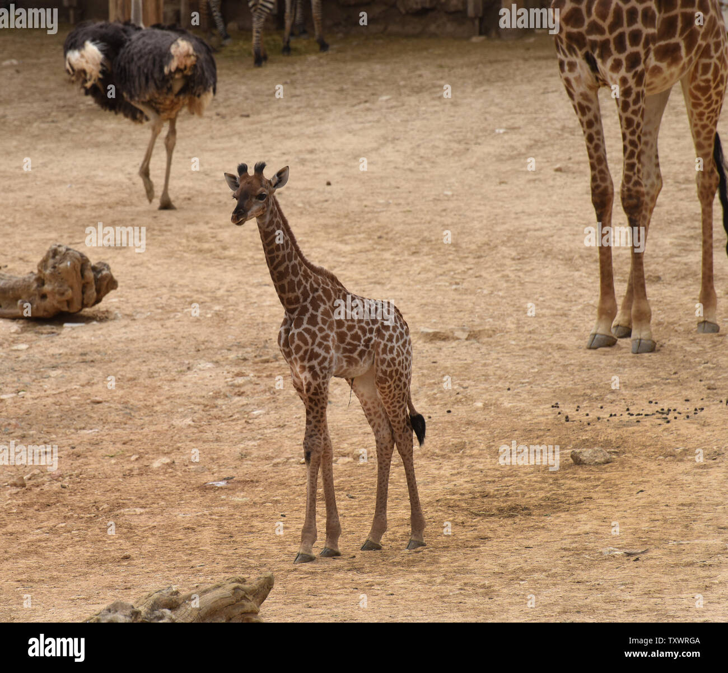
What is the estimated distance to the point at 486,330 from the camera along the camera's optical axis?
327 inches

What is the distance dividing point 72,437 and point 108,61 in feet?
20.9

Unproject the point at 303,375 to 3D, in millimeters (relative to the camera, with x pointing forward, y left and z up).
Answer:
(4727, 299, -192)

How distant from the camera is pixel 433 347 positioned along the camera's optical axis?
8023 millimetres

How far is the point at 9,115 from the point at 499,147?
8.25m

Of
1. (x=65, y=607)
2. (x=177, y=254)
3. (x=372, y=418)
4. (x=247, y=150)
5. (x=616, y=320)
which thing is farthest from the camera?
(x=247, y=150)

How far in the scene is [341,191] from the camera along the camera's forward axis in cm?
1233

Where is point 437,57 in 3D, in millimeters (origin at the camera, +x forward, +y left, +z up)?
(17734, -1349, 5144)

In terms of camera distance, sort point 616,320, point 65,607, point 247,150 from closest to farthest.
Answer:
1. point 65,607
2. point 616,320
3. point 247,150

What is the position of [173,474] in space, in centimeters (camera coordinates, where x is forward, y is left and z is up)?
(617, 123, -89)

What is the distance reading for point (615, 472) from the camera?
224 inches

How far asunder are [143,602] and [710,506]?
9.70 ft

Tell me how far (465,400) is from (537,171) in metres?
6.13

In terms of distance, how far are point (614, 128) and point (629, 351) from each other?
676cm

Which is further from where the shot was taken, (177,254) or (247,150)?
(247,150)

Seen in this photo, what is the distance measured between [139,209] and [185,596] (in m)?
8.84

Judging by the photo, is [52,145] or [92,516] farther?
[52,145]

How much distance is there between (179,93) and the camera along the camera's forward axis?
37.3 feet

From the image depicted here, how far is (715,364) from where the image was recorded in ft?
23.9

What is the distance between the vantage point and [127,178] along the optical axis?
43.4ft

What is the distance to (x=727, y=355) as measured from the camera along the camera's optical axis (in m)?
7.46

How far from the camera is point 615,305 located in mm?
7883

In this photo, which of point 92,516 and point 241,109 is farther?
point 241,109
